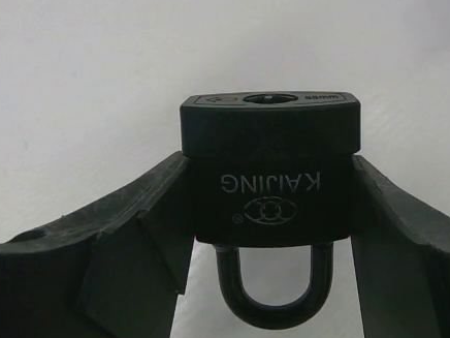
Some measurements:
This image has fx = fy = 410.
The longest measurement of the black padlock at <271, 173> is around 3 inches.
